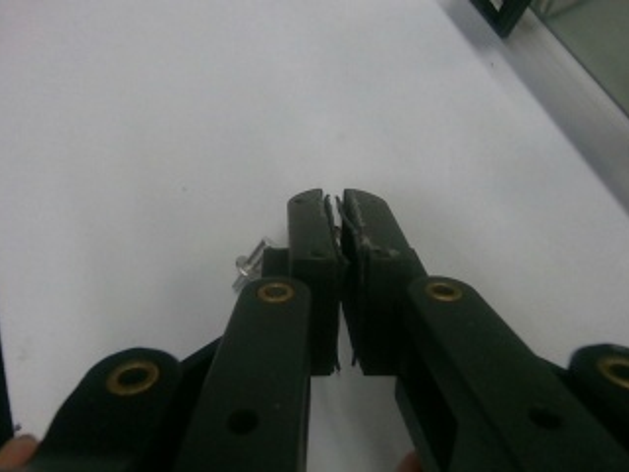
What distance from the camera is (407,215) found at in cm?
11.6

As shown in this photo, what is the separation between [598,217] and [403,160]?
5.0 centimetres

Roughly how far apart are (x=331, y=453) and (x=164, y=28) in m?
0.148

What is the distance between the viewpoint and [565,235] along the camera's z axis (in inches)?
4.22

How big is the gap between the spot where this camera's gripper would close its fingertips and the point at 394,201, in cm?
2.5

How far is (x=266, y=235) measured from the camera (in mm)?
121

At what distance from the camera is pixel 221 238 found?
0.403 feet

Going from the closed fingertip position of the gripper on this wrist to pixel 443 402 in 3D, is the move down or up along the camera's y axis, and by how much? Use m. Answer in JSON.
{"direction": "down", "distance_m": 0.019}

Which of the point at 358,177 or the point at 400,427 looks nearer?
the point at 400,427

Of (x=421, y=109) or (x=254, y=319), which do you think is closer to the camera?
(x=254, y=319)

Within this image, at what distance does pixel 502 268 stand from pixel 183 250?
87 millimetres

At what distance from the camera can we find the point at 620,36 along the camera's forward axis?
0.364ft

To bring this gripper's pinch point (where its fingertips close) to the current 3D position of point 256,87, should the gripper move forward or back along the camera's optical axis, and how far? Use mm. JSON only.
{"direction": "forward", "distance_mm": 24}

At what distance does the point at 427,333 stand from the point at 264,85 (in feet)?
0.329

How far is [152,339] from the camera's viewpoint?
117mm

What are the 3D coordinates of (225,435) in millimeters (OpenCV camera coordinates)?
(-10, 23, 48)

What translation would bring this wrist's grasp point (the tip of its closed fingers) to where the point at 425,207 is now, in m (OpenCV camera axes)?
(0.024, -0.016, 0.003)

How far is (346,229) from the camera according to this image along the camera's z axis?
99 millimetres

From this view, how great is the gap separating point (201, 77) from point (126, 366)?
10.9 cm

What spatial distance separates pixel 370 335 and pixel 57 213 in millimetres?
112

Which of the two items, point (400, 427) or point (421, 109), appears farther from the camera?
point (421, 109)

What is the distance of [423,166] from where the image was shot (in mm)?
119

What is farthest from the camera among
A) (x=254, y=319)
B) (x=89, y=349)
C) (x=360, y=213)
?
(x=89, y=349)

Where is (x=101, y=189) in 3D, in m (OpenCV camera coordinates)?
(-0.069, -0.015, 0.136)

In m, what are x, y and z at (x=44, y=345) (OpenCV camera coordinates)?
(-0.080, 0.032, 0.122)

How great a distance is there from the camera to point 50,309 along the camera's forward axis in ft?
0.412

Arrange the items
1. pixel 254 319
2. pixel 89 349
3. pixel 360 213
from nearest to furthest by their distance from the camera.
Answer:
1. pixel 254 319
2. pixel 360 213
3. pixel 89 349
